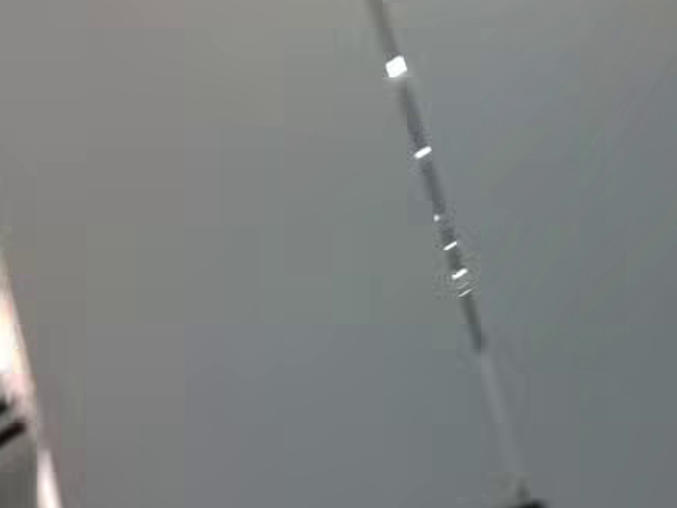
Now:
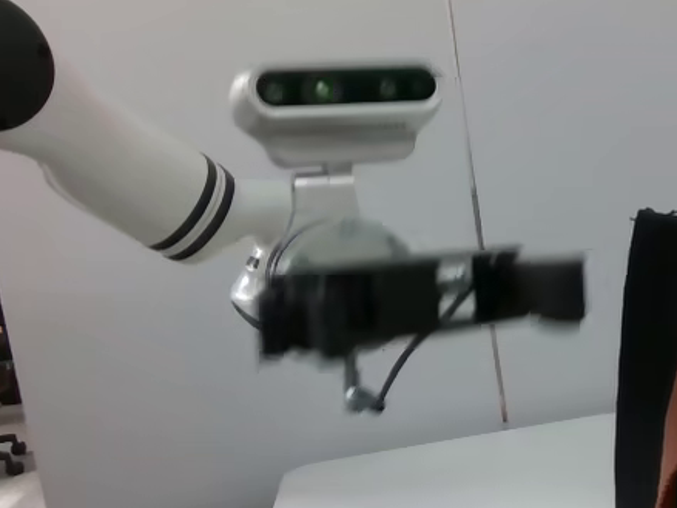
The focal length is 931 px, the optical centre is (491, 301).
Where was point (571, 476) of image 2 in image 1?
out of view
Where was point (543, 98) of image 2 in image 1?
[587, 491]
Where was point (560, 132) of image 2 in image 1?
out of view
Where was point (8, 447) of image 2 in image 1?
out of view
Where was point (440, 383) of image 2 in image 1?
out of view
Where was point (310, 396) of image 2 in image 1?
out of view
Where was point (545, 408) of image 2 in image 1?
out of view
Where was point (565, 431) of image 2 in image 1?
out of view
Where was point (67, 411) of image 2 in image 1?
out of view
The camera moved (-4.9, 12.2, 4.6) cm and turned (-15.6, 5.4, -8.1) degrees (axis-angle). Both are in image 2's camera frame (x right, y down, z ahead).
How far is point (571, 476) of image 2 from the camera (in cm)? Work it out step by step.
Match in image 1: out of view, so can't triangulate
Estimated depth ≈ 70.5 cm
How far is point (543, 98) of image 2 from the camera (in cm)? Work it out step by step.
Match in image 1: (587, 491)
Lens distortion: small
Without the rotation = (587, 491) rotated by (15.6, -5.4, 8.1) degrees = (488, 240)
Disparity in y = 240 - 98 = 142 px
Pixels from centre = 240 - 301 = -61 px
Depth = (focal length · move down - pixels from centre · move ahead) / disparity = (931 · 12.2 - (-61) · 4.6) / 142 = (11358.2 - (-280.6)) / 142 = 11638.8 / 142 = 82.0 cm
